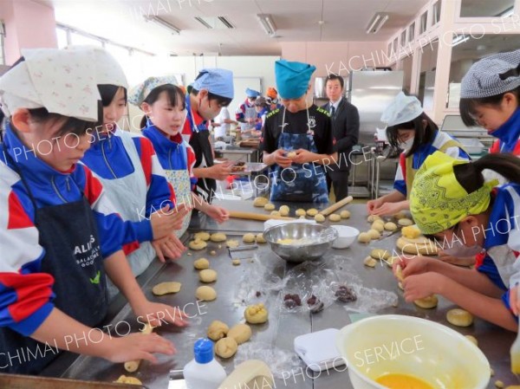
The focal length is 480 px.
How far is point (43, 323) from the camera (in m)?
1.233
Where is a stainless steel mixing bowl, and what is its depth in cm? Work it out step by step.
Location: (307, 243)
Endpoints: (267, 241), (337, 236)
Size in the image = √((337 − 267)² + (241 − 236)²) = 70 px
Actual size ≈ 28.2 cm
Depth = focal length × actual size ÷ size in the image = 480 × 28.2 ÷ 70 = 193.4 cm
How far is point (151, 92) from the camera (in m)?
1.988
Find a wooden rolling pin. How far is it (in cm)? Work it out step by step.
Location: (256, 216)
Endpoints: (230, 214), (294, 218)
Size in the image = √((294 − 230)² + (218 − 214)²) = 64 px
Actual size ≈ 31.8 cm
Depth = focal length × actual size ÷ size in the image = 480 × 31.8 ÷ 64 = 238.5 cm
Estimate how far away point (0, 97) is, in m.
1.242
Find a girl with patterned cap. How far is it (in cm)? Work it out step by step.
Location: (132, 175)
Endpoints: (94, 48), (161, 260)
Size in the image = √((161 − 94)² + (260 − 48)²) = 222 px
Actual size ≈ 82.9 cm
Depth = focal length × actual size ÷ size in the image = 480 × 82.9 ÷ 222 = 179.2 cm
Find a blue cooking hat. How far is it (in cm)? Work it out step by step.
Location: (215, 82)
Endpoints: (195, 79), (232, 85)
Size in the image = √((232 − 195)² + (85 − 79)²) = 37 px
Actual size ≈ 20.1 cm
Depth = focal length × actual size ÷ size in the image = 480 × 20.1 ÷ 37 = 260.8 cm
